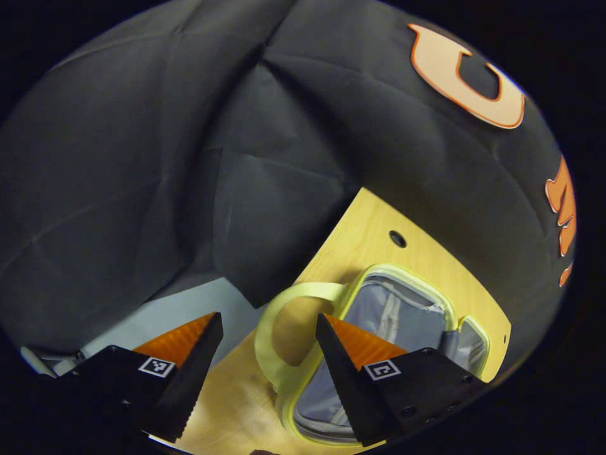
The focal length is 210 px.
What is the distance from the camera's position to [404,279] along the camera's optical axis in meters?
0.269

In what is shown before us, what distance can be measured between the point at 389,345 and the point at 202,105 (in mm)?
517

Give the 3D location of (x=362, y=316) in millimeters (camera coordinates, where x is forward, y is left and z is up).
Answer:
(229, -79, -127)

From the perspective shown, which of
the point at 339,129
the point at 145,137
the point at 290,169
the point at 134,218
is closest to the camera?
the point at 145,137

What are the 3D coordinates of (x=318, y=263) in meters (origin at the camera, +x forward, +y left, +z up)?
(0.315, -0.025, -0.065)

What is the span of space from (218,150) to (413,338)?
63.0cm

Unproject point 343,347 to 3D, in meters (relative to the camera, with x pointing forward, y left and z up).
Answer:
(0.093, -0.025, -0.075)

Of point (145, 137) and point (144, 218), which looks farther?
point (144, 218)

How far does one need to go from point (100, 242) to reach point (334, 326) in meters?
0.503

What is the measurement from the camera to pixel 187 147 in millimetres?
376

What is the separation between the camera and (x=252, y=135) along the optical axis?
48.1 centimetres

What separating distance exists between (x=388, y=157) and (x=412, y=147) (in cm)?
7.6

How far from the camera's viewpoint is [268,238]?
0.672m

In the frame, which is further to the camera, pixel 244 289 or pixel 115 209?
pixel 244 289

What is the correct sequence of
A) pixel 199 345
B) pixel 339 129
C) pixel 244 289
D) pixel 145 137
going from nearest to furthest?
pixel 199 345
pixel 145 137
pixel 339 129
pixel 244 289

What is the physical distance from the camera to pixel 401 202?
0.532 meters

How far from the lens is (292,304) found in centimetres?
19.9

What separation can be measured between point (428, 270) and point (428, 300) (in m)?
0.186

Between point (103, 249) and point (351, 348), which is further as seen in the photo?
point (103, 249)

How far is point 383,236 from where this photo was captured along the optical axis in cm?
45.3

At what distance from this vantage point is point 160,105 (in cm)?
24.2

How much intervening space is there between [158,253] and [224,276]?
33.9cm

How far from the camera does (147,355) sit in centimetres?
5.6
